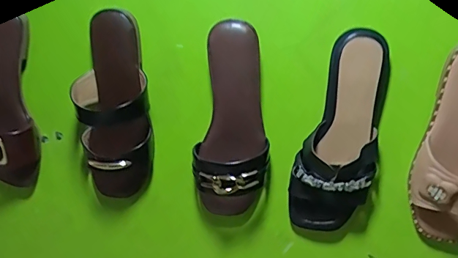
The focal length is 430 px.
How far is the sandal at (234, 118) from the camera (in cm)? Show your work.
Endpoints: (231, 19), (231, 216)
Actual size ≈ 24.1 cm
Size in pixels = 216 - 19 = 197 px
Distance = focal length × actual size / size in pixels = 430 × 24.1 / 197 = 52.6 cm
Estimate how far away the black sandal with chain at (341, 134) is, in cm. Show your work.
Endpoints: (381, 34), (312, 231)
Actual size ≈ 25.3 cm
Size in pixels = √((381 - 312)² + (231 - 34)²) = 209 px
Distance = focal length × actual size / size in pixels = 430 × 25.3 / 209 = 52.1 cm
